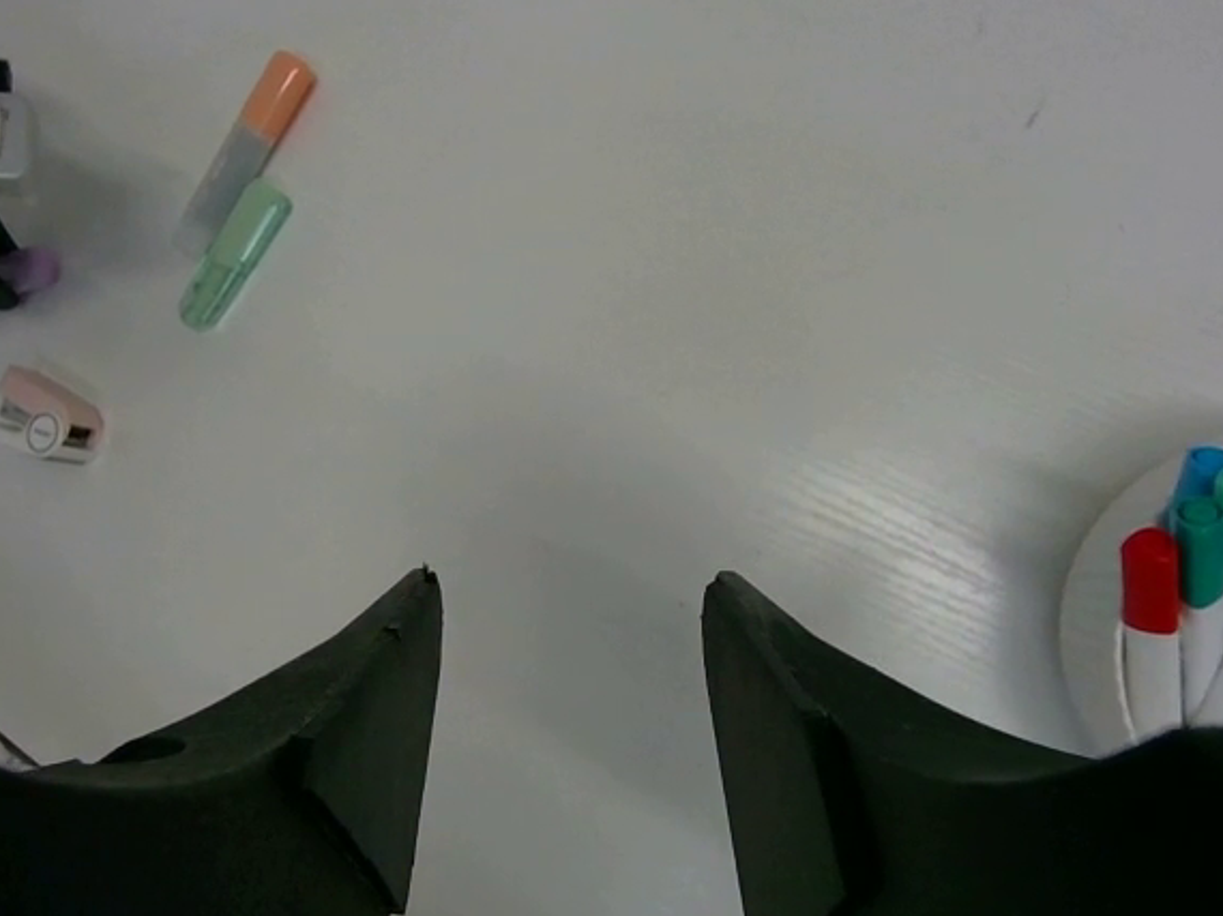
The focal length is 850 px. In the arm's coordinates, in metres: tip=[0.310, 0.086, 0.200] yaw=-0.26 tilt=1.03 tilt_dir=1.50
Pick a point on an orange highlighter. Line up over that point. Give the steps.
Orange highlighter: pixel (256, 131)
Going straight down, the gripper lands at: (733, 586)
Gap right in the image ≈ -0.234 m
Gap up in the image ≈ 0.236 m
Image right, in the arm's axes = (cos(yaw), sin(yaw)) = (cos(-0.26), sin(-0.26)) = (0.966, -0.257)
Image up, in the arm's axes = (-sin(yaw), cos(yaw)) = (0.257, 0.966)
Move = gap right × image right + gap up × image up = -0.234 × (0.966, -0.257) + 0.236 × (0.257, 0.966) = (-0.165, 0.288) m
Target = tip + move = (0.310, 0.086) + (-0.165, 0.288) = (0.145, 0.374) m
Distance to move = √((-0.165)² + 0.288²) = 0.332 m
Lined up to begin with (within 0.02 m)? 0.332 ≥ 0.02, so no
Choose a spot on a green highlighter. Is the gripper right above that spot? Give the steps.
Green highlighter: pixel (234, 256)
Going straight down, the gripper lands at: (733, 586)
Gap right in the image ≈ -0.247 m
Gap up in the image ≈ 0.170 m
Image right, in the arm's axes = (cos(yaw), sin(yaw)) = (cos(-0.26), sin(-0.26)) = (0.966, -0.257)
Image up, in the arm's axes = (-sin(yaw), cos(yaw)) = (0.257, 0.966)
Move = gap right × image right + gap up × image up = -0.247 × (0.966, -0.257) + 0.170 × (0.257, 0.966) = (-0.195, 0.228) m
Target = tip + move = (0.310, 0.086) + (-0.195, 0.228) = (0.115, 0.314) m
Distance to move = √((-0.195)² + 0.228²) = 0.300 m
Lined up (within 0.02 m)? 0.300 ≥ 0.02, so no
